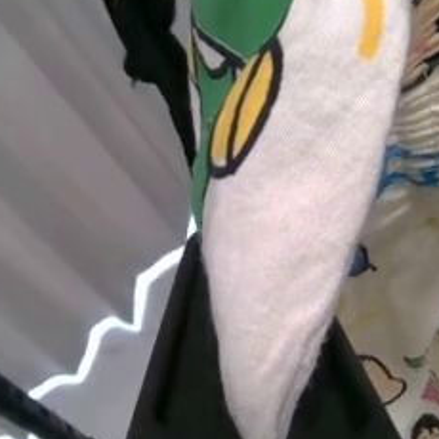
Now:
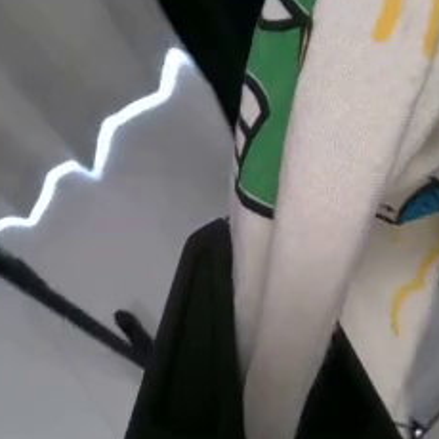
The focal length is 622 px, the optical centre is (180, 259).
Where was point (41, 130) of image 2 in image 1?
[90, 292]
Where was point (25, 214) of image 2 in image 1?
[73, 372]
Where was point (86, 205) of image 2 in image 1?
[128, 358]
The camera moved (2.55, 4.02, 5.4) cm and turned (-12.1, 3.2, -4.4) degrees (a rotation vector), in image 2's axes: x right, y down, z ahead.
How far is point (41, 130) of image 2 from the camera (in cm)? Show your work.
In image 1: (90, 292)
Lens distortion: small
Without the rotation = (90, 292) rotated by (12.1, -3.2, 4.4) degrees = (56, 151)
Parallax in y = 151 - 130 = 21 px
Pixels from centre = 151 - 259 = -108 px
Depth = (focal length * move down - pixels from centre * move ahead) / parallax = (622 * 4.02 - (-108) * 5.4) / 21 = (2500.44 - (-583.2)) / 21 = 3083.64 / 21 = 146.8 cm
